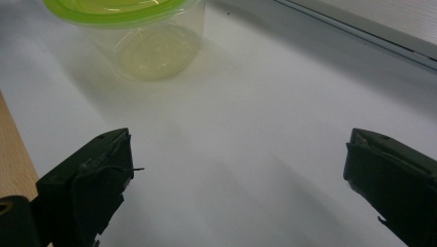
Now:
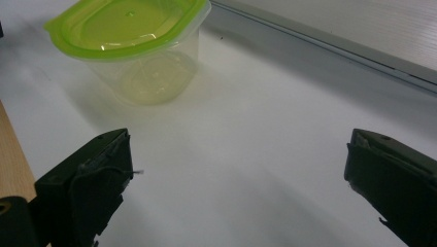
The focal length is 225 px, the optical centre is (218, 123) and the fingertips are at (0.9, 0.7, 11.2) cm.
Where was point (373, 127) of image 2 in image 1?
[383, 111]
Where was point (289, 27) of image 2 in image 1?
[301, 4]
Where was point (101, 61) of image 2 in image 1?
[97, 26]
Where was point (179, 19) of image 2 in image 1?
out of view
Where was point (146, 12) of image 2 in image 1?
out of view
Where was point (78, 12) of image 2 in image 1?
out of view
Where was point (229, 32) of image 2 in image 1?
[236, 7]
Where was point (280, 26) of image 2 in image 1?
[292, 2]
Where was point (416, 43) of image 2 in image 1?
out of view
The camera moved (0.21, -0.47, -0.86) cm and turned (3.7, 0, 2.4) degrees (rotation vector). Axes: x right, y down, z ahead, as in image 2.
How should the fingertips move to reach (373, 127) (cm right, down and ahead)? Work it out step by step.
Match in image 1: (383, 111)
Lens distortion: small
With the camera's turn undone = (383, 111) rotated by (-3.7, 0, -2.4) degrees = (382, 119)
Disparity in x = 382 - 373 = 9 px, too small to triangulate
Depth ≈ 15.2 cm
Right of the camera = (x - centre x) × depth / focal length = (373 - 218) × 15.2 / 225 = 10.5 cm
Down from the camera = (y - centre y) × depth / focal length = (127 - 123) × 15.2 / 225 = 0.3 cm
From the fingertips = (right, down, depth) - fingertips = (10.5, 0.3, 15.2) - (0.9, 0.7, 11.2) = (9.6, -0.4, 4.0) cm
Between the fingers? no
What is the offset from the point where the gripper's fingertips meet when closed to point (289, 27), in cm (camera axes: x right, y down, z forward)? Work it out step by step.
Match in image 1: (301, 4)
Lens distortion: small
With the camera's turn undone = (301, 4) rotated by (-3.7, 0, -2.4) degrees = (294, 19)
Disparity in y = 19 - 27 = -8 px, too small to triangulate
Depth ≈ 21.3 cm
Right of the camera = (x - centre x) × depth / focal length = (289 - 218) × 21.3 / 225 = 6.7 cm
Down from the camera = (y - centre y) × depth / focal length = (27 - 123) × 21.3 / 225 = -9.1 cm
From the fingertips = (right, down, depth) - fingertips = (6.7, -9.1, 21.3) - (0.9, 0.7, 11.2) = (5.8, -9.8, 10.1) cm
Between the fingers? no
